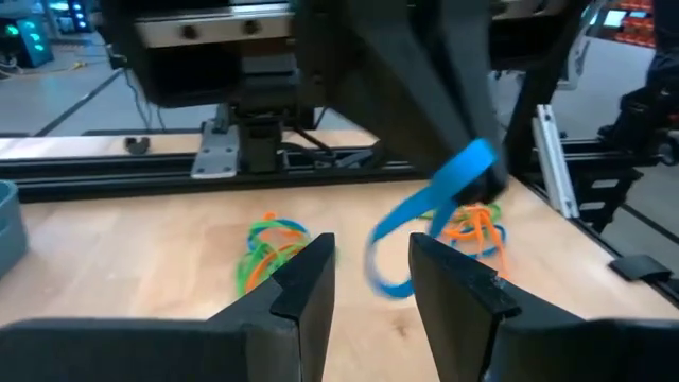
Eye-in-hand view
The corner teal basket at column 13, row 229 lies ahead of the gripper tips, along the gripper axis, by 16.8 cm.
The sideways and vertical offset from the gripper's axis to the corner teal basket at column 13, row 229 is 29.5 cm to the left and 7.4 cm down.
